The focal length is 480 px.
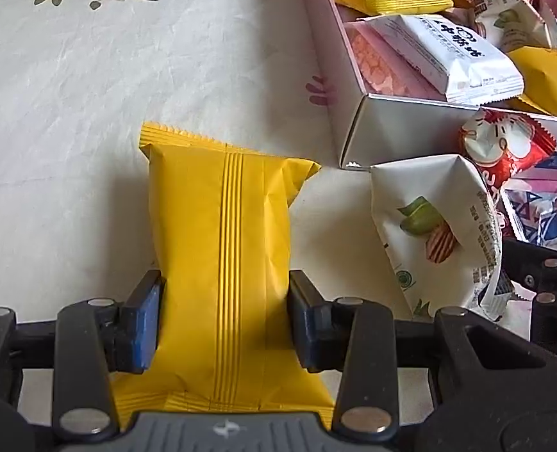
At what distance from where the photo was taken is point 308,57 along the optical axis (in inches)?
10.38

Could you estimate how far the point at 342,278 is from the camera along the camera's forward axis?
188 mm

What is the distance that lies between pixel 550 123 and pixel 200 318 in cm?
18.0

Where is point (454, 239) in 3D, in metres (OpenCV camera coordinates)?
(0.063, 0.006, 0.164)

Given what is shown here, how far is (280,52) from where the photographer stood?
26.3cm

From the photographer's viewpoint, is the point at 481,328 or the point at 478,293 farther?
the point at 478,293

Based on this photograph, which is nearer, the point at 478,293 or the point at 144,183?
the point at 478,293

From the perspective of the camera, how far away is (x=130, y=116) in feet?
0.711

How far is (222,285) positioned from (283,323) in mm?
21

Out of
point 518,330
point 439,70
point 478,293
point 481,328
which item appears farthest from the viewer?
point 439,70

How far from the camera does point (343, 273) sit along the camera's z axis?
0.621 feet

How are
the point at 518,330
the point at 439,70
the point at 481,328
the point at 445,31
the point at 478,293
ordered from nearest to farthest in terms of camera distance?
the point at 481,328 → the point at 478,293 → the point at 518,330 → the point at 439,70 → the point at 445,31

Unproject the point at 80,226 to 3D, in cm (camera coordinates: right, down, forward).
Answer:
(-7.9, 0.2, 18.1)

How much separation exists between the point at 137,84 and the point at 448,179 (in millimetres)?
159

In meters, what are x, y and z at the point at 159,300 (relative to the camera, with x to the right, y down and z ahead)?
(-0.033, 0.022, 0.132)

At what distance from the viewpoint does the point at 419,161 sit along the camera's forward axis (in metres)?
0.161

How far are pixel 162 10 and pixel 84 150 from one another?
4.82 inches

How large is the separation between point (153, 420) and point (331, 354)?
5.4 centimetres

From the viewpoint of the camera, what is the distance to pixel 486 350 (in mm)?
88

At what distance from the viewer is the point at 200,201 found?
0.486 ft

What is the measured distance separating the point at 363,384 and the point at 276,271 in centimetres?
6.8

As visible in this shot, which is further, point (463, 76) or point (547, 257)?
point (463, 76)

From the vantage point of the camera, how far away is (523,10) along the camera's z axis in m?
0.249
